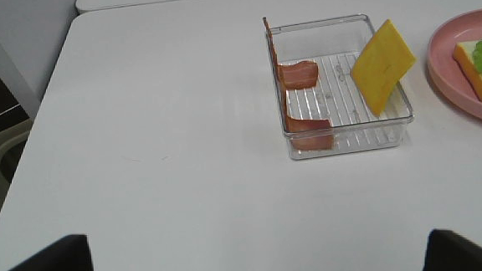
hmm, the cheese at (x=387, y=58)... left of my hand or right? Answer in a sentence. Relative to the gripper, the cheese at (x=387, y=58) is on the right.
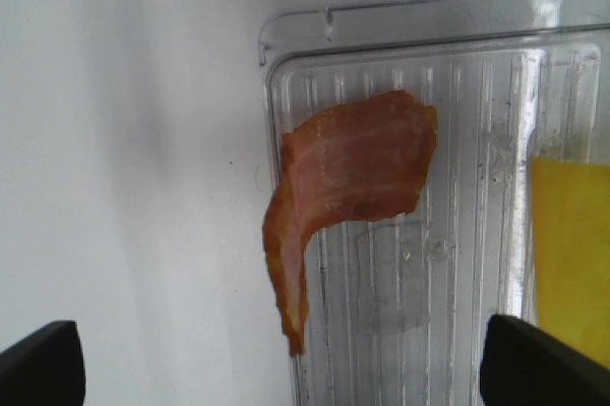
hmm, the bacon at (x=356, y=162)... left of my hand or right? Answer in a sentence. Relative to the gripper, the bacon at (x=356, y=162) is on the right.
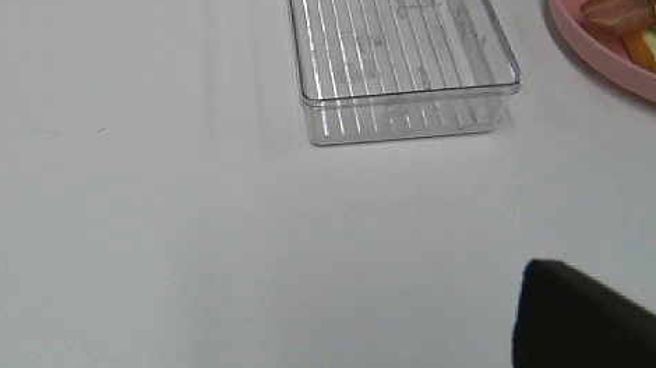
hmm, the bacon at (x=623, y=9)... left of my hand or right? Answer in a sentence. Relative to the gripper, the bacon at (x=623, y=9) is on the right.
